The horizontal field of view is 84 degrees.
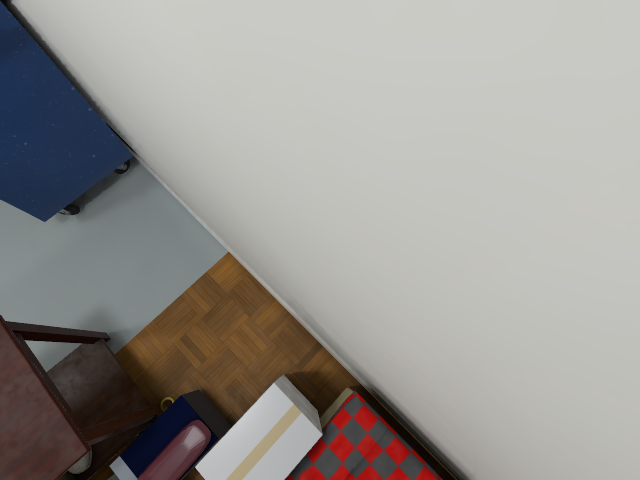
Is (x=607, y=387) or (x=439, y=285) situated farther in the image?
(x=439, y=285)

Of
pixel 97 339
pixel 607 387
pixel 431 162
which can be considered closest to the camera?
pixel 431 162

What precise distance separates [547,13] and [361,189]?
141 mm

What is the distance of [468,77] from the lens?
4.34 inches

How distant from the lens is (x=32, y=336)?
3.550 ft

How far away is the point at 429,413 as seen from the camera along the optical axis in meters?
0.708

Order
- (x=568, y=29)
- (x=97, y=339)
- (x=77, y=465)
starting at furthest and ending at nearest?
(x=97, y=339)
(x=77, y=465)
(x=568, y=29)

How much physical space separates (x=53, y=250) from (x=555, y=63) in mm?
1976

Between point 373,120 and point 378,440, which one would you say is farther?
point 378,440

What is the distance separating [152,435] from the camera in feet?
3.939

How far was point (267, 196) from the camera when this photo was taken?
0.408 metres

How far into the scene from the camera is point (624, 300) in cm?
12.8

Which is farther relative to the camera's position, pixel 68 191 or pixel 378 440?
pixel 68 191

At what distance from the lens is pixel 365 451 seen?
101.2cm

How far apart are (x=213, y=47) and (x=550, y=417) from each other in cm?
34.9

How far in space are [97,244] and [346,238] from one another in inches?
65.95

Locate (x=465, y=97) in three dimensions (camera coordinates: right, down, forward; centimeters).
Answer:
(4.8, -4.7, 11.6)

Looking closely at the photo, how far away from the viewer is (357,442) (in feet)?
3.360

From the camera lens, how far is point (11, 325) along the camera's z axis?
1.005m

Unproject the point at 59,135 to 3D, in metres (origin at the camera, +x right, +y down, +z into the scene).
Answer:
(-0.948, -0.380, 1.292)

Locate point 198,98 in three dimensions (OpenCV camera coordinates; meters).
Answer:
(-0.114, -0.133, 0.333)

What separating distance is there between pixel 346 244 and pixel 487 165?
19.6 centimetres

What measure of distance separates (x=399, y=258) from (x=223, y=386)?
1414 mm
